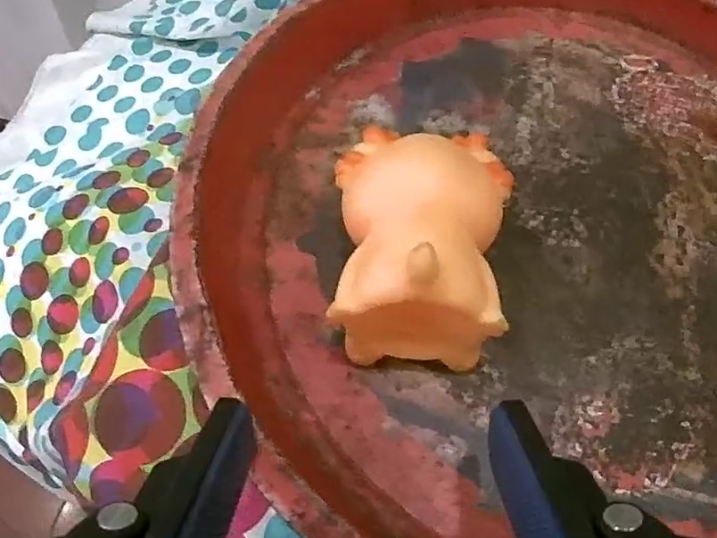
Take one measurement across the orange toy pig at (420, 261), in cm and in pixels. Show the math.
Actual size ≈ 7.1 cm
Endpoints: (415, 359), (428, 134)
Size in the image = √((428 - 415)² + (359 - 134)²) = 225 px
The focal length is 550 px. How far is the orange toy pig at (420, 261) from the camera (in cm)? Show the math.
Distance = focal length × actual size / size in the image = 550 × 7.1 / 225 = 17.4 cm
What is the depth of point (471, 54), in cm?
26.0
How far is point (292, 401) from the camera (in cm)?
16.9
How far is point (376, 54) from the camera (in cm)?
26.1
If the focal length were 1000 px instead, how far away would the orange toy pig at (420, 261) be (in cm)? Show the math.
Distance = focal length × actual size / size in the image = 1000 × 7.1 / 225 = 31.6 cm
